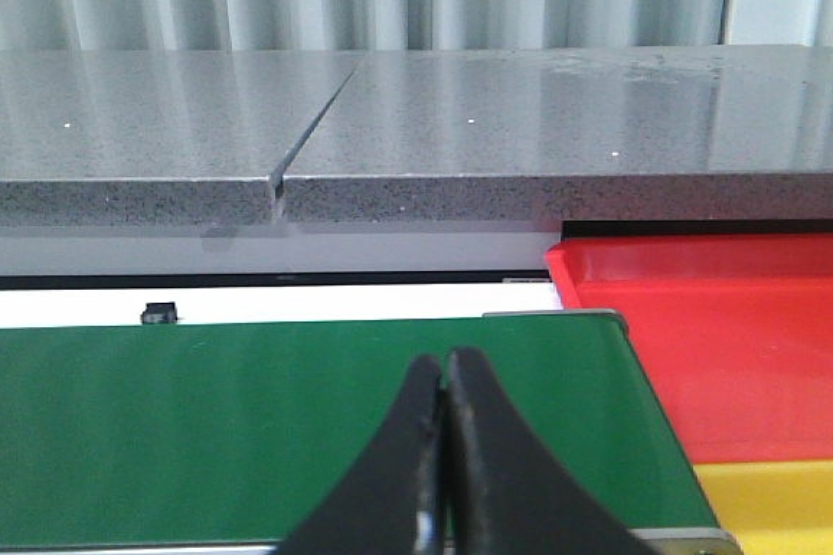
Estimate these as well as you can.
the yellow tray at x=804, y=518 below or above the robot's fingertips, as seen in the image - Below
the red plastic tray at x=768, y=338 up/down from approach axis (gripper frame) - Down 0.175 meters
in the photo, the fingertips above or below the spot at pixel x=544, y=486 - Above
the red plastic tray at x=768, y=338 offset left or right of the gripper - Right 0.220 meters
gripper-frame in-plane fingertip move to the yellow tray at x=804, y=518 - Right 0.164 meters / down 0.172 meters
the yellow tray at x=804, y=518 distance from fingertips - 0.284 meters
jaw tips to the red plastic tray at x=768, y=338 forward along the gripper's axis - 0.319 meters
